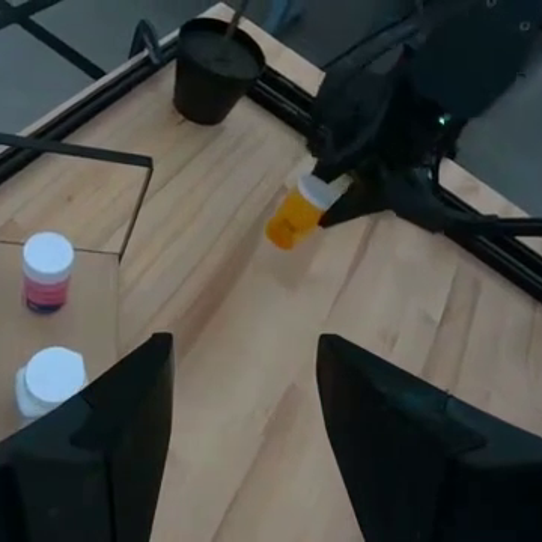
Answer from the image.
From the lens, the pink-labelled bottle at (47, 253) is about 37.8 cm away.
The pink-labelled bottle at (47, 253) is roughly 3.5 cm across.
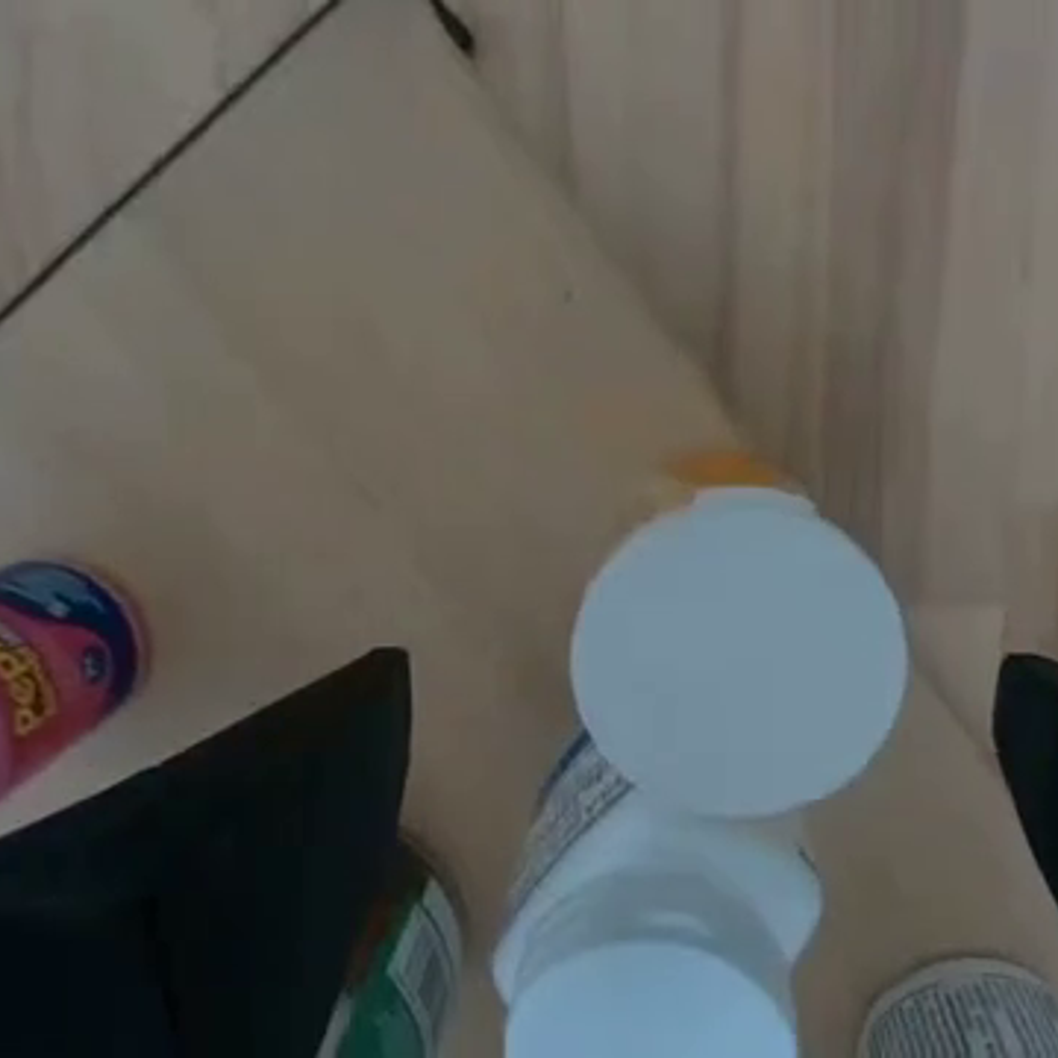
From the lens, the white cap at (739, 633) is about 12.5 cm away.
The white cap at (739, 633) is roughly 4.4 cm across.
